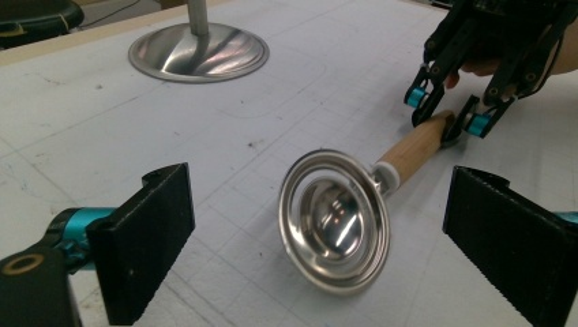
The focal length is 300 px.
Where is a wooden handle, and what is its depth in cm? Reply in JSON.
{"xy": [416, 147], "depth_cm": 20.0}
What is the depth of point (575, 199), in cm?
20.4
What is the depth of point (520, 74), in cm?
20.0
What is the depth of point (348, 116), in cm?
26.0
